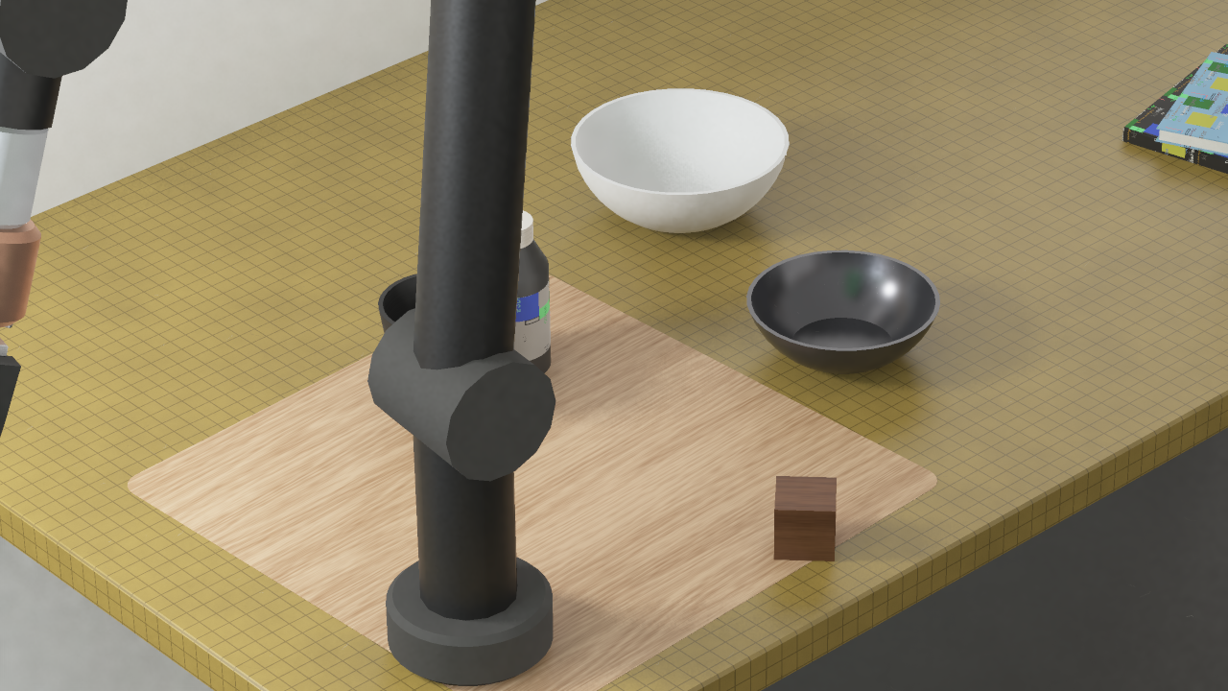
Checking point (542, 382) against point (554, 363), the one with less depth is point (542, 382).
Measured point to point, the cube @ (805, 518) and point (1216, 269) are 0.44 m apart.
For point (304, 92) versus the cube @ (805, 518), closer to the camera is the cube @ (805, 518).
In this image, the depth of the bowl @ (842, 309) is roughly 2.73 m.
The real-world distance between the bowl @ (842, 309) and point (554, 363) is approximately 0.20 m.
